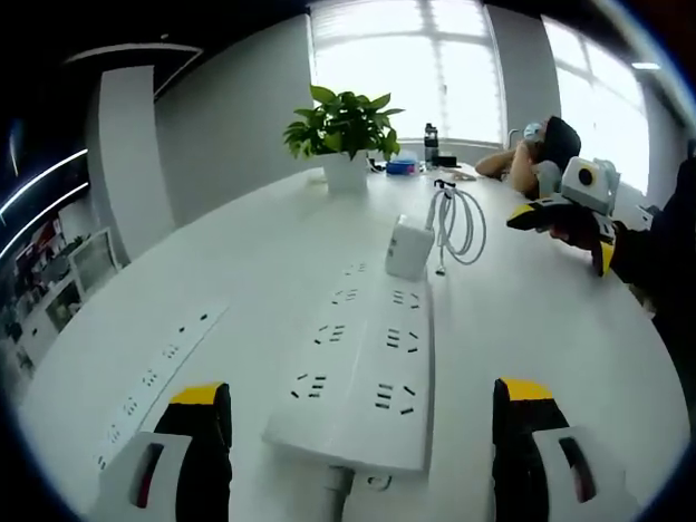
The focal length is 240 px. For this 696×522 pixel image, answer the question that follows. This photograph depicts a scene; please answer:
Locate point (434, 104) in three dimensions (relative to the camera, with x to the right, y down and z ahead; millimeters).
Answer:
(740, -1403, 1656)

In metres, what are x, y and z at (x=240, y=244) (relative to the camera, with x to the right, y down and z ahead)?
(-0.211, -0.034, 0.430)

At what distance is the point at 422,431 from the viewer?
0.308ft

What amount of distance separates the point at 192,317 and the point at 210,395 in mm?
215

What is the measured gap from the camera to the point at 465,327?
7.24 inches

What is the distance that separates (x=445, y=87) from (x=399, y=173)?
1465mm

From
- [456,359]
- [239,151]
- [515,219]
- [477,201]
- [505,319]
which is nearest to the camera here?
[456,359]

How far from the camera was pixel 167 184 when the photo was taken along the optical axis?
200.9cm

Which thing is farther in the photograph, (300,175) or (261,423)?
(300,175)

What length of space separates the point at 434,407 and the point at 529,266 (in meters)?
0.244

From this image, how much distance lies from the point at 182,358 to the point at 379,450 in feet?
0.692

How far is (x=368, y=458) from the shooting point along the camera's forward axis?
0.082 m

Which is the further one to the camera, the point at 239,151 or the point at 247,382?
the point at 239,151

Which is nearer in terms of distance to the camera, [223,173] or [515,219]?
[515,219]

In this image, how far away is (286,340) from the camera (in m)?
0.200

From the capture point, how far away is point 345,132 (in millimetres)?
598

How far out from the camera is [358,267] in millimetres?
248

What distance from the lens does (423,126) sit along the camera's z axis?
1794 mm

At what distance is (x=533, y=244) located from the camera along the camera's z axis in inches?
11.80

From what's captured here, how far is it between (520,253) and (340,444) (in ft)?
1.098

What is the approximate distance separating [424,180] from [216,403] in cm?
86.0

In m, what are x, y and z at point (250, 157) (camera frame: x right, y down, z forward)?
(-1.020, -1.086, 2.156)

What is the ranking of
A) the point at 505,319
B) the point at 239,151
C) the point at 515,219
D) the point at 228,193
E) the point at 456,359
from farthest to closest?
the point at 228,193, the point at 239,151, the point at 515,219, the point at 505,319, the point at 456,359
